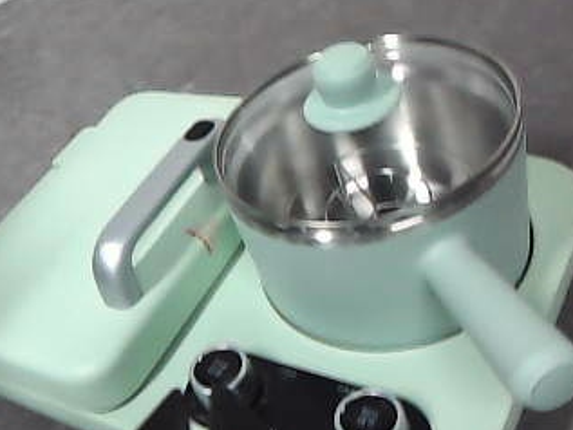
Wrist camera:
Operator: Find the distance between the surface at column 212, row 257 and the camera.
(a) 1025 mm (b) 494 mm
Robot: b
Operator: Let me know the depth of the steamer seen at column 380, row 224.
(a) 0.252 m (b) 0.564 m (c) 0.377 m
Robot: c
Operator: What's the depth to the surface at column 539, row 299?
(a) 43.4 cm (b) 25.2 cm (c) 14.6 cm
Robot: a
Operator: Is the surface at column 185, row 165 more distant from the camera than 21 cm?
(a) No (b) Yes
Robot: b
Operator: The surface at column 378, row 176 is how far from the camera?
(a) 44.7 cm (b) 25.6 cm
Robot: a
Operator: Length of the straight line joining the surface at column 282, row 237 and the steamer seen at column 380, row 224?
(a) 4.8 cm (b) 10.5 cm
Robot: a
